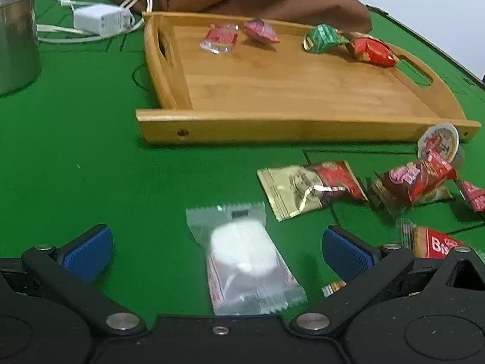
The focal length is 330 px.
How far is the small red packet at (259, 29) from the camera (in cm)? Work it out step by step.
Real span ≈ 4.8 cm
Edge pixels: (243, 23), (279, 38)
Span in pixels = √((279 - 243)² + (38 - 23)²) = 39 px
Depth = focal length × real span / span in pixels = 330 × 4.8 / 39 = 40.6 cm
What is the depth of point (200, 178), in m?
0.21
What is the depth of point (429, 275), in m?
0.08
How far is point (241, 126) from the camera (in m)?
0.23
